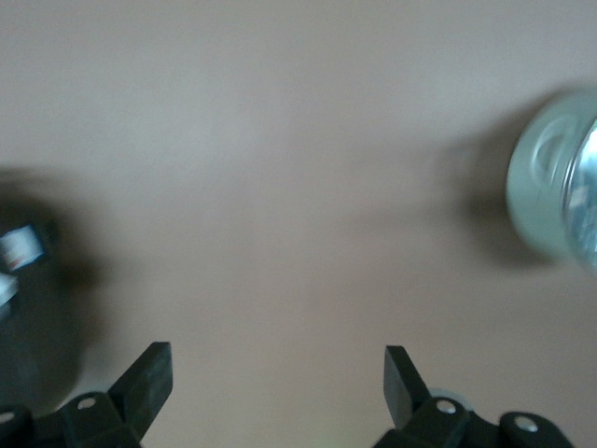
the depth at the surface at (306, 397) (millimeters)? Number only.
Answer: 625
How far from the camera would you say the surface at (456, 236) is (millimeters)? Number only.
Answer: 555
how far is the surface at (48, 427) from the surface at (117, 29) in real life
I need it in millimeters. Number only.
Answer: 549
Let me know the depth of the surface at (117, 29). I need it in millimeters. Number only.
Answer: 497
